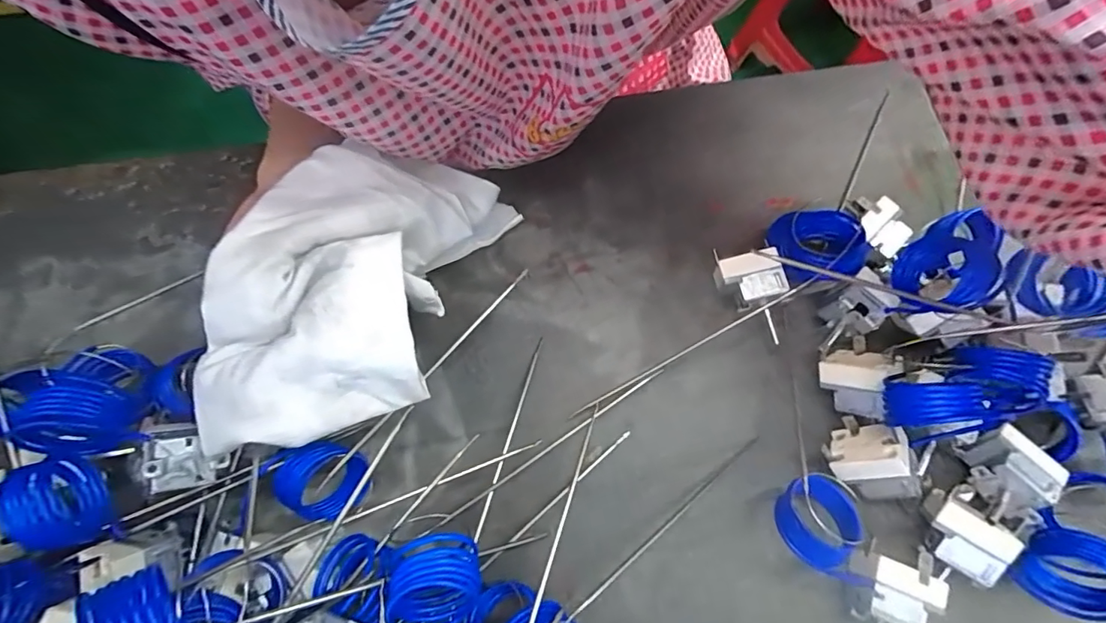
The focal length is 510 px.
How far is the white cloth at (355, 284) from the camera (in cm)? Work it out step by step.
Edges: (203, 452), (521, 215)
Actual size: about 22.3 cm
Apparent size = sqrt((521 - 203)^2 + (452 - 215)^2) = 397 px
Depth = focal length * actual size / apparent size = 510 * 22.3 / 397 = 28.6 cm
